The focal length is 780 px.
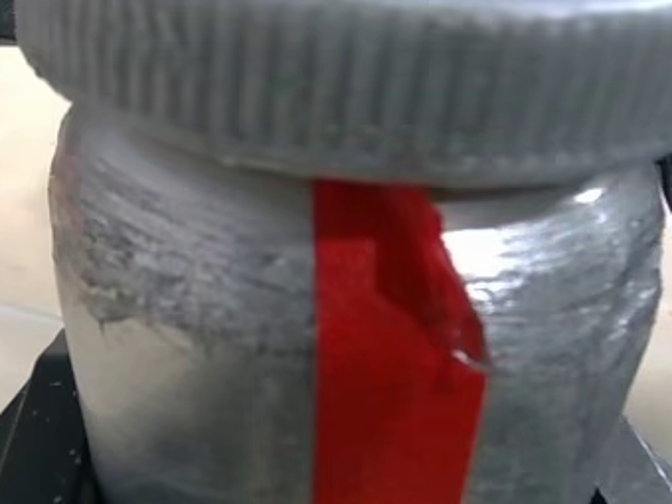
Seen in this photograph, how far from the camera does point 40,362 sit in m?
0.07

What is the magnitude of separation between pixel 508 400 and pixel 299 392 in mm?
15

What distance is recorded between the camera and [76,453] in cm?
6.2

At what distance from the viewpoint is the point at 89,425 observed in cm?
6.1

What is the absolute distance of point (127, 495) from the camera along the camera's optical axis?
0.06m

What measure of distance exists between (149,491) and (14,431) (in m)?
0.02

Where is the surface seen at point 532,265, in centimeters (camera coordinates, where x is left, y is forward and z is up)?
(-1.3, 5.6, -0.1)

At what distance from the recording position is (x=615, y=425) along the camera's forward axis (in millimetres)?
63

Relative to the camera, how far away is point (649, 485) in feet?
0.22

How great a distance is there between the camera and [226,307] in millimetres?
52

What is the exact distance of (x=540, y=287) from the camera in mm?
56

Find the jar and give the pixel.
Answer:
(346, 459)

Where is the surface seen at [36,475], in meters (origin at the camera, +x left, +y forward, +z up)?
(0.024, 0.061, -0.018)
